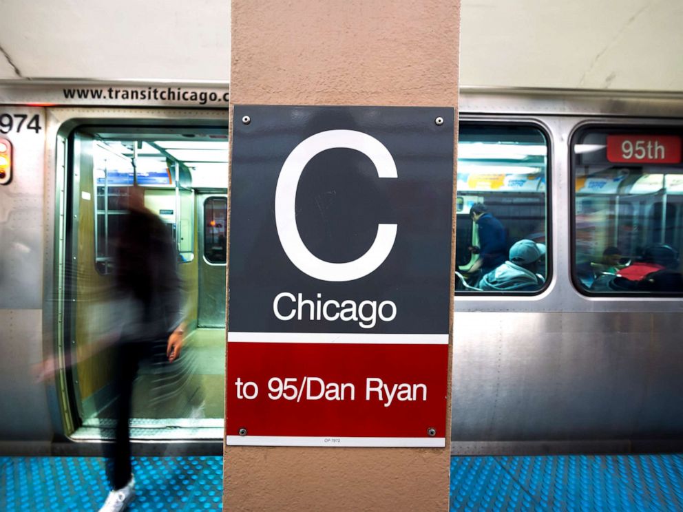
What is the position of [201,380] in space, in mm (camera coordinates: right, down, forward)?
(-1226, 1094, 3684)

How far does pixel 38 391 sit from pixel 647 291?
12.3 feet

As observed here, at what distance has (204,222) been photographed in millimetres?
5223

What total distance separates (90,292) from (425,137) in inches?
107

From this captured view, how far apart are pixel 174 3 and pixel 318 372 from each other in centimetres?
228

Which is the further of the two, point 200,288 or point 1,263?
point 200,288

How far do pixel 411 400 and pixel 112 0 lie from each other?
2.61 metres

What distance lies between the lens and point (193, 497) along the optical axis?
2.22m

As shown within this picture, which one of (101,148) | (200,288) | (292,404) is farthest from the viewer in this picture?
(200,288)

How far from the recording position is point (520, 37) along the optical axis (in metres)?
2.39

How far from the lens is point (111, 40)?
7.68ft

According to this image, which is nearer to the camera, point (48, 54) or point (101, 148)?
point (48, 54)

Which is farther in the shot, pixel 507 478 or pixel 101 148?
pixel 101 148

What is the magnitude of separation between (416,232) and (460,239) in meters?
1.61

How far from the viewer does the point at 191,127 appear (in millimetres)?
2564

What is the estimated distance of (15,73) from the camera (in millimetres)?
2375

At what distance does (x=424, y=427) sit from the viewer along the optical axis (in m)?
1.08

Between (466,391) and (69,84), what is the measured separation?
2.92m

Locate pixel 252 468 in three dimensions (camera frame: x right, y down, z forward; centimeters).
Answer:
(-23, 55, 109)

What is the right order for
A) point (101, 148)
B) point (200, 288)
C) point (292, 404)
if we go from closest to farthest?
point (292, 404), point (101, 148), point (200, 288)

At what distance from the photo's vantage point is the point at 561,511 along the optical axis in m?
2.14

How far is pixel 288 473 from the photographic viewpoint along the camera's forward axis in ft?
3.56

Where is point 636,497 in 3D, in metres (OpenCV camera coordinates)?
(1.56, 1.28, 2.23)
